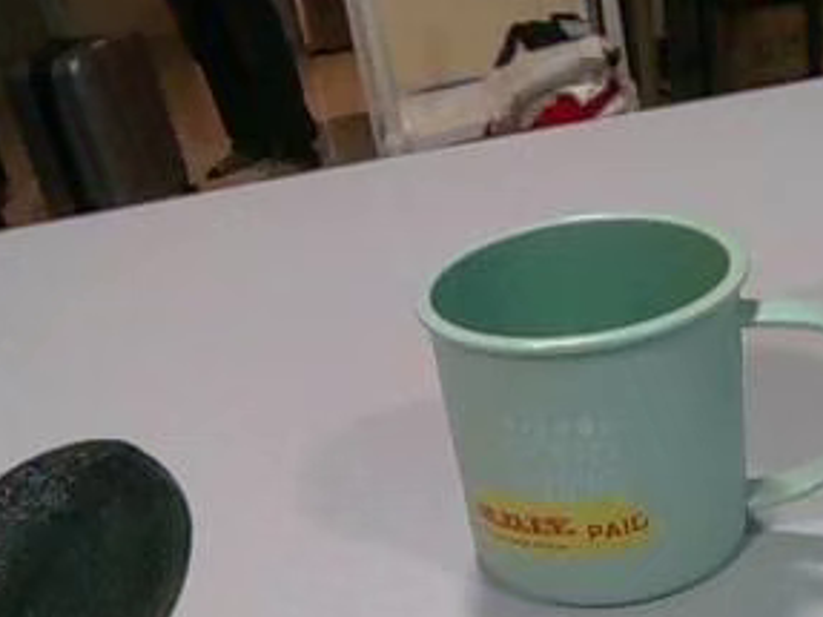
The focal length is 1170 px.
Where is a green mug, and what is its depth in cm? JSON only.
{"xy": [623, 403], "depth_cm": 26.2}
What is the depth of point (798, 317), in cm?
27.5
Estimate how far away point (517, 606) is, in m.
0.303
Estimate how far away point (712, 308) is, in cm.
26.2
